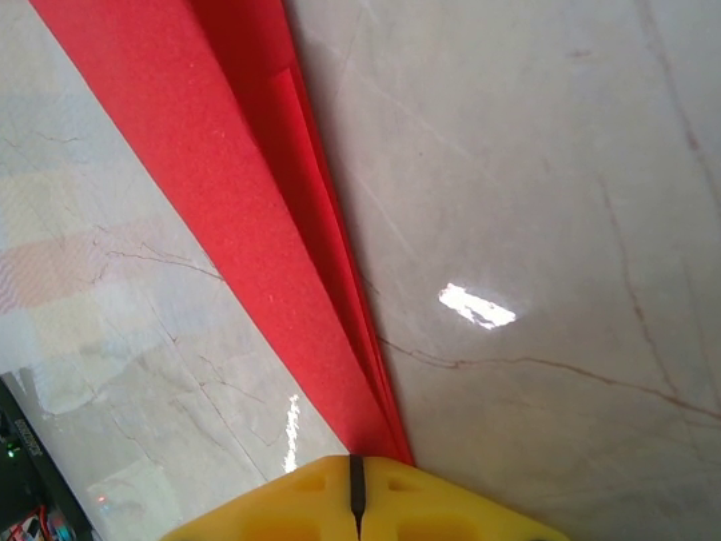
gap fingertips the red sheet at (182, 48) (centimeters)	7.9
